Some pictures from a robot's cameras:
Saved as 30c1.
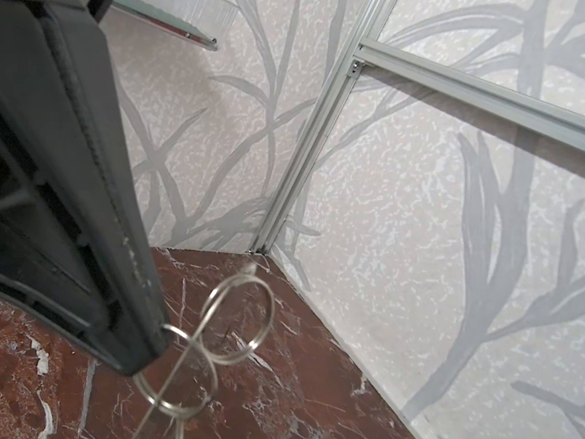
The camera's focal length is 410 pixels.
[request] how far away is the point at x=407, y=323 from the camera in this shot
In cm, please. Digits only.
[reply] 68.6
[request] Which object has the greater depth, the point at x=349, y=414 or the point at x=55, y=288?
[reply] point at x=349, y=414
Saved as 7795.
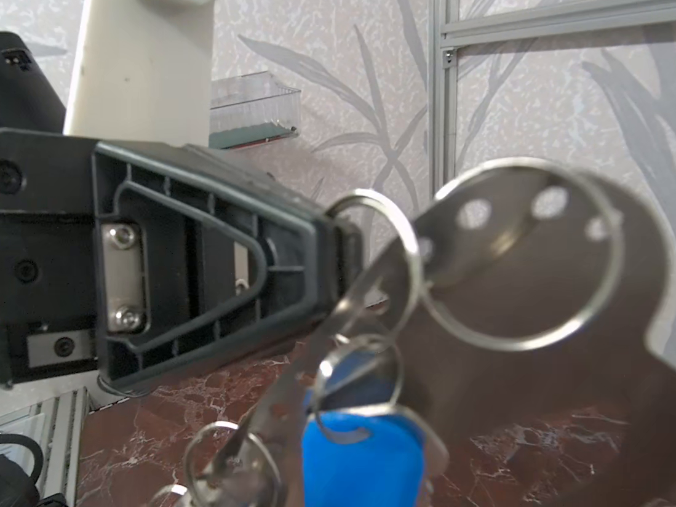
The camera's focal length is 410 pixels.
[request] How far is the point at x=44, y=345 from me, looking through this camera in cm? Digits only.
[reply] 10.8
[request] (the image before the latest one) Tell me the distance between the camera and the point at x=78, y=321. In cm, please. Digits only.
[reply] 8.8
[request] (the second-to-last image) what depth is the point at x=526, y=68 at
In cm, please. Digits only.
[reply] 61.5
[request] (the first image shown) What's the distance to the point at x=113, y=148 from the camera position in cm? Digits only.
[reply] 9.0
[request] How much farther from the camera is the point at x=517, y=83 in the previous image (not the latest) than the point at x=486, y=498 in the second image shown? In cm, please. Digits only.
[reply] 17.5
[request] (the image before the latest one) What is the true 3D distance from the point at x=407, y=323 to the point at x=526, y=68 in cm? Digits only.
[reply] 34.9
